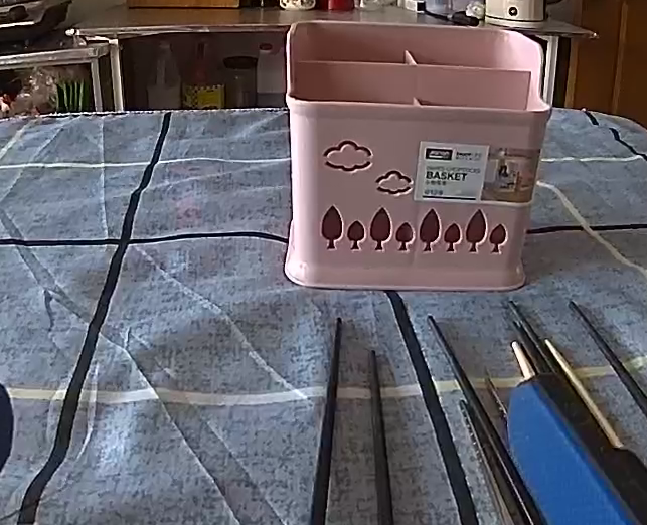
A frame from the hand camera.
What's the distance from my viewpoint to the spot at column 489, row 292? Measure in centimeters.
36.2

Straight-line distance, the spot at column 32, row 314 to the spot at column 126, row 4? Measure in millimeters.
1438

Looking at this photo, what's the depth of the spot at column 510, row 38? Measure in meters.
0.372

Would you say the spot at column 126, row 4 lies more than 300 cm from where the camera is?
No.

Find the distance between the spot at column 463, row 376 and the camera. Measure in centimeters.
28.5

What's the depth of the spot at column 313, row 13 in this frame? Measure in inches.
56.9

